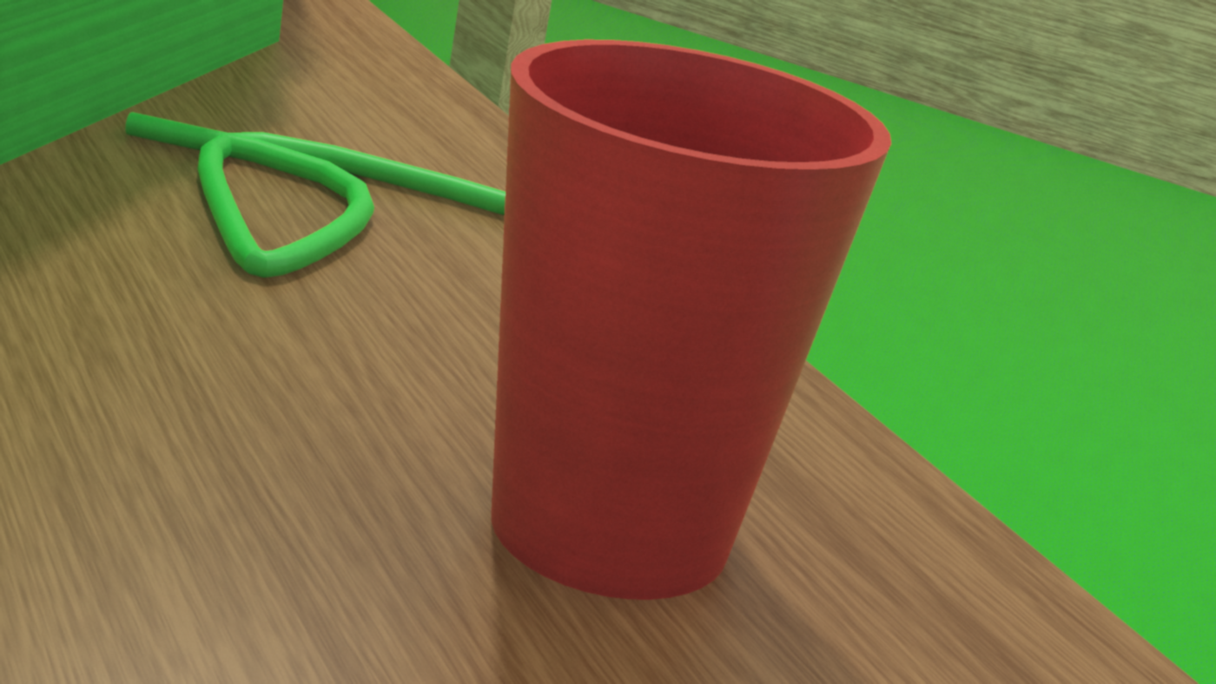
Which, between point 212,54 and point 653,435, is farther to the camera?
point 212,54

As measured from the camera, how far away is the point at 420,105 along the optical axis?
21.42 inches

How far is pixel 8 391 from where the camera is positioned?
12.98 inches

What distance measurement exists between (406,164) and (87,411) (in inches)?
6.42

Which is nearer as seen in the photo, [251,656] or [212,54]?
[251,656]

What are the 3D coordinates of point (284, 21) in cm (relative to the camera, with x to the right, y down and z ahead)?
(-11.7, -11.6, 60.5)

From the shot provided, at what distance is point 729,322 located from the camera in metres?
0.274

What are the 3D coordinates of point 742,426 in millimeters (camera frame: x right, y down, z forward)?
(23, 15, 289)

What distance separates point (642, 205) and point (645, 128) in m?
0.058

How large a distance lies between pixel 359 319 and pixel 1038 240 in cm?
278.8

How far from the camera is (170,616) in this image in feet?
0.897

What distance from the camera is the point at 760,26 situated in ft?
12.831

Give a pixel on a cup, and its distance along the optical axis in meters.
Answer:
(659, 299), 0.270 meters

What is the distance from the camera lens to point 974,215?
3103 millimetres

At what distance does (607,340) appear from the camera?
0.276 metres

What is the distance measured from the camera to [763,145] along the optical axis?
31.5cm

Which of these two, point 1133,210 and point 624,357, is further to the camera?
point 1133,210

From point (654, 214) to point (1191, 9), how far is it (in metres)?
3.456
